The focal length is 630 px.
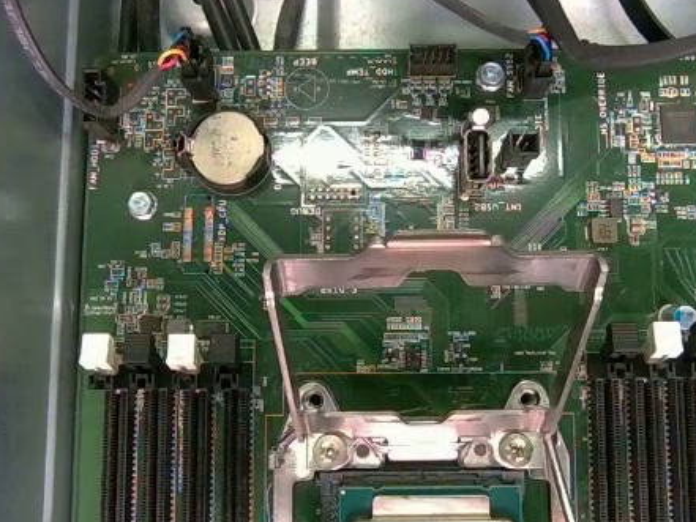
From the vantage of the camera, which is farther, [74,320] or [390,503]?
[74,320]

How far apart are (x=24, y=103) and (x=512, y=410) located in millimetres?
139

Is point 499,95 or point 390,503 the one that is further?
point 499,95

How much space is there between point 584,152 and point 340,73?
71mm

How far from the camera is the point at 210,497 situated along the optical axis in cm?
15.7

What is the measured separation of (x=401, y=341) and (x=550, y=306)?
40 millimetres

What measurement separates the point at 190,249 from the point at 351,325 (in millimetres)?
48

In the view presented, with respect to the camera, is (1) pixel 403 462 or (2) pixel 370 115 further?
(2) pixel 370 115

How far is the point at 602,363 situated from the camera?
0.155 m

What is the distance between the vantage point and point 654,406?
152mm

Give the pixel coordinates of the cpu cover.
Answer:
(433, 257)

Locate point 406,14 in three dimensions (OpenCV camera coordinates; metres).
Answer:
(0.018, -0.075, 0.194)

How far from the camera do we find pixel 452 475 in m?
0.151

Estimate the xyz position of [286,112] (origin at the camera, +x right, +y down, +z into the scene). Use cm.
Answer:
(-1.7, -4.0, 17.6)

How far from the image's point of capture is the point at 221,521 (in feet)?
0.511

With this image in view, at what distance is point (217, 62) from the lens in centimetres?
18.0

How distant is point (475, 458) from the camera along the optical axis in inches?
5.99

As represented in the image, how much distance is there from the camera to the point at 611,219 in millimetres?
163
